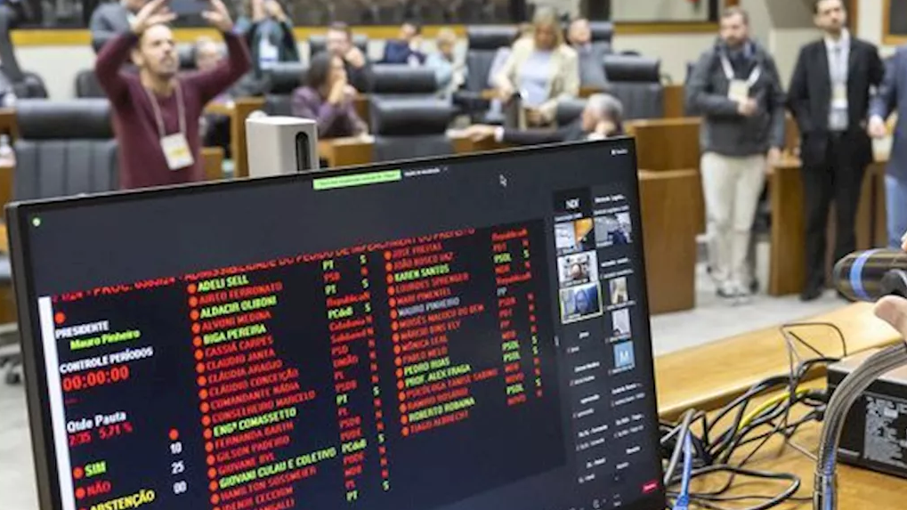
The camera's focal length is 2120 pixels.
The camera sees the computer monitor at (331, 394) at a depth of 1.492 m.
